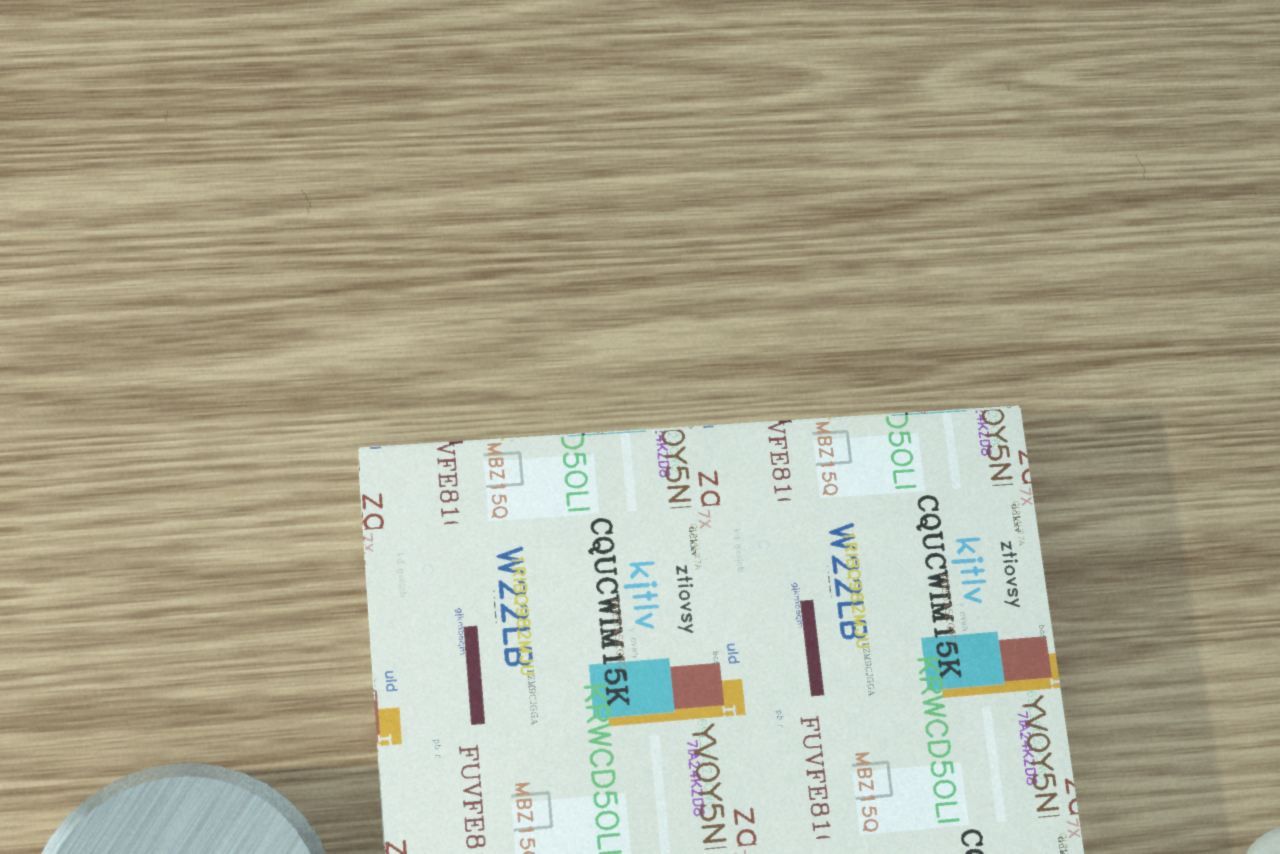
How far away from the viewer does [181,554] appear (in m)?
0.617

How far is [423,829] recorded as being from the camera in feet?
1.911

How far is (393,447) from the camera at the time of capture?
60.9 cm

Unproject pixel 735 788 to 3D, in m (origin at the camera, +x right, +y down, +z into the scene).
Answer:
(0.028, 0.105, 0.597)

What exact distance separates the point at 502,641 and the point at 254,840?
0.294 feet

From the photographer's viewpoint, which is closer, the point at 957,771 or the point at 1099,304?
the point at 957,771

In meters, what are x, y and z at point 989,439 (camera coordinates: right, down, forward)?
(0.108, 0.004, 0.633)

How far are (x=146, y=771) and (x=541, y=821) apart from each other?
111mm

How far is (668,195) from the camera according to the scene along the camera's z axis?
26.19 inches

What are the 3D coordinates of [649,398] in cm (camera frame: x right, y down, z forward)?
(0.3, -0.9, 64.8)

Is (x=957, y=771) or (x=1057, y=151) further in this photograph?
(x=1057, y=151)

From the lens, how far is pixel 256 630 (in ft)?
2.017

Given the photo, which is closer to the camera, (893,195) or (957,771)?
(957,771)

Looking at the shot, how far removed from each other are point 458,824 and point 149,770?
87mm

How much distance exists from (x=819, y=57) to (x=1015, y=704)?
0.734 feet

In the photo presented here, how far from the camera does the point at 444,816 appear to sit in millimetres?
584

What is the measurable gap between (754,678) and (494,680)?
7.7 centimetres

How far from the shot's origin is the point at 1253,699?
65.0 centimetres

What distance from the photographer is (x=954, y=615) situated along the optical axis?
24.33 inches

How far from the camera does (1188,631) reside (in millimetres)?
653

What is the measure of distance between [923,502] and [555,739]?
13.3cm
